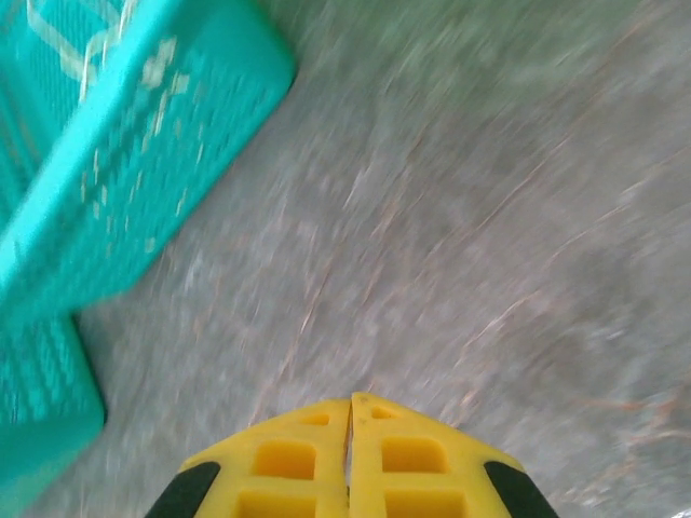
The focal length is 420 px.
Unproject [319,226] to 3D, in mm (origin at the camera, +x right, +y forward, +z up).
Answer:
(-16, 220, 15)

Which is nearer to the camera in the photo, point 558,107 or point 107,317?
point 558,107

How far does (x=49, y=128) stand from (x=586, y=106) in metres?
0.387

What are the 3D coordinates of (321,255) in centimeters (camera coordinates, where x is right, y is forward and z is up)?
(-1.5, 21.9, 0.0)

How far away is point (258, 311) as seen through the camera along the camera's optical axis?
23.9 centimetres

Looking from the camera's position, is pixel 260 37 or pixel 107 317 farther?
pixel 107 317

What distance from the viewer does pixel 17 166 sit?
310 mm

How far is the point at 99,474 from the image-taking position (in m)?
0.311

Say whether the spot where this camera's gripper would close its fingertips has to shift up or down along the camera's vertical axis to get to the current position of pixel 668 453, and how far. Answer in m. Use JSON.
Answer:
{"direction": "down", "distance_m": 0.033}

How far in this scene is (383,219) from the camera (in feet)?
0.661

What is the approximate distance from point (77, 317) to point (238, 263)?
0.178m

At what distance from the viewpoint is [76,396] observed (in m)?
0.290

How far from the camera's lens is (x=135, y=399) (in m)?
0.293

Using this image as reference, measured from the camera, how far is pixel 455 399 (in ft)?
0.594

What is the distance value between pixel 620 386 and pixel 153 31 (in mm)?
195

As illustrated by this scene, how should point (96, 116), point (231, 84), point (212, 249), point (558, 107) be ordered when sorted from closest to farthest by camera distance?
1. point (96, 116)
2. point (558, 107)
3. point (231, 84)
4. point (212, 249)

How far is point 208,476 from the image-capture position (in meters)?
0.060

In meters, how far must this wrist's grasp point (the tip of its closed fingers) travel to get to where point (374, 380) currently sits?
0.111

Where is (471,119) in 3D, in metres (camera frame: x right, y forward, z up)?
(0.053, 0.182, 0.059)

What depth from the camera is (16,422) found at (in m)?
0.250

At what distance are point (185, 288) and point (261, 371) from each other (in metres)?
0.080

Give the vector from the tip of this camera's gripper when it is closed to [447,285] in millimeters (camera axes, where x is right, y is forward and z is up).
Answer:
(42, 91, 22)

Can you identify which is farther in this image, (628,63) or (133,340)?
(133,340)

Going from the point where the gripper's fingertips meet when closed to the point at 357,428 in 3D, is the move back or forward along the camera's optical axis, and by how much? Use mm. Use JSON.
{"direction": "back", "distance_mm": 20}

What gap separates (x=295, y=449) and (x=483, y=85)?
0.165 meters

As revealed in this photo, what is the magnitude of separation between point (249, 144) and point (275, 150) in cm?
2.1

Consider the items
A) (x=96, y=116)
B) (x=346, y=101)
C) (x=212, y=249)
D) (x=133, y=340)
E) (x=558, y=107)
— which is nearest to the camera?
(x=96, y=116)
